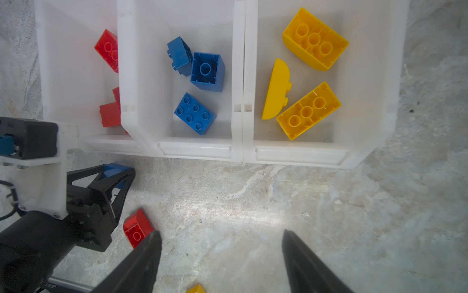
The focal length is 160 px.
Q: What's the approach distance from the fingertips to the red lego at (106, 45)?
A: 20.8 centimeters
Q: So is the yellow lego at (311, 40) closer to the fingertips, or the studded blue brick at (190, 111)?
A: The studded blue brick
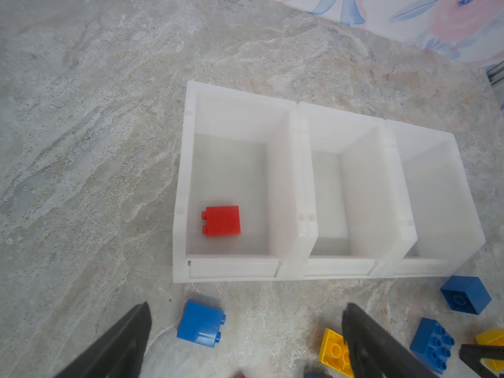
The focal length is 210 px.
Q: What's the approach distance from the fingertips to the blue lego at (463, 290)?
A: 14.0 centimeters
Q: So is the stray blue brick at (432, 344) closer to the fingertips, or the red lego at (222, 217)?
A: The red lego
